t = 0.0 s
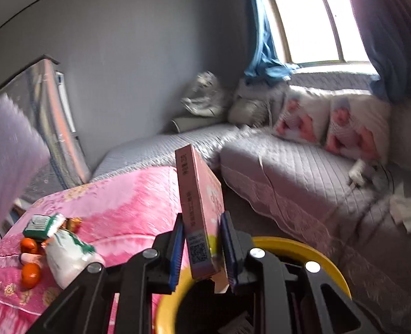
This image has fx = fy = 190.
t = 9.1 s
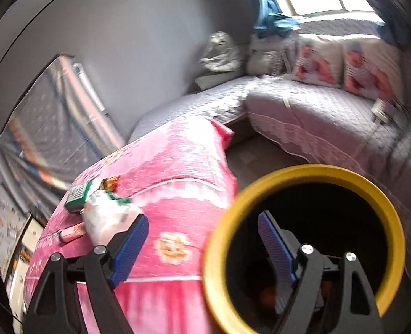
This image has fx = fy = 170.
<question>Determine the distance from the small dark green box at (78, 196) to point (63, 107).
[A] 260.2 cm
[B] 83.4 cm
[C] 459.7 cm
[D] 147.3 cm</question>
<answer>[D]</answer>
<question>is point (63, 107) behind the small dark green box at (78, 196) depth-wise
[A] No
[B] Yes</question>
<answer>[B]</answer>
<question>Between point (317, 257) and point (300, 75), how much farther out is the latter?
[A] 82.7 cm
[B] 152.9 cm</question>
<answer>[A]</answer>
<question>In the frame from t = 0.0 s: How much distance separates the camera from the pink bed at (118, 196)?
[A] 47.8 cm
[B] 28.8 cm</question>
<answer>[A]</answer>
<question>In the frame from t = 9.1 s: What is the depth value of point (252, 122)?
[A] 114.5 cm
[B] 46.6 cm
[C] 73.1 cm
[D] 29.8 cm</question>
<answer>[A]</answer>
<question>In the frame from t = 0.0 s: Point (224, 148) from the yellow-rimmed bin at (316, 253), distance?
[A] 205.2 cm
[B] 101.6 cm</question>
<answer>[B]</answer>
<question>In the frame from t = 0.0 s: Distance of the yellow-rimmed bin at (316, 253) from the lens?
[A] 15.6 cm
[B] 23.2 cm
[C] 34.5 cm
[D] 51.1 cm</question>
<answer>[B]</answer>
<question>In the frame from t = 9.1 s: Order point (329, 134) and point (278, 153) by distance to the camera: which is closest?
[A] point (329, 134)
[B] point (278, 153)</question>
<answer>[A]</answer>
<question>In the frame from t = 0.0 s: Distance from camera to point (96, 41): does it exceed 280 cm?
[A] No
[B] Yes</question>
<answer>[A]</answer>
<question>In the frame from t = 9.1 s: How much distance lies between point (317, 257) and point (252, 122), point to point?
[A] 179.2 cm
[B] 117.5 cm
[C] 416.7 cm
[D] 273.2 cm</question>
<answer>[B]</answer>
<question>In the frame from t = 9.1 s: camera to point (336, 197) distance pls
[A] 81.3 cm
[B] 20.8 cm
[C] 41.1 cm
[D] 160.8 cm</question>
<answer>[B]</answer>
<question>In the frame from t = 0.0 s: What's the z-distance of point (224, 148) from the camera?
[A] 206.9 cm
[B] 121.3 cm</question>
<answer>[B]</answer>
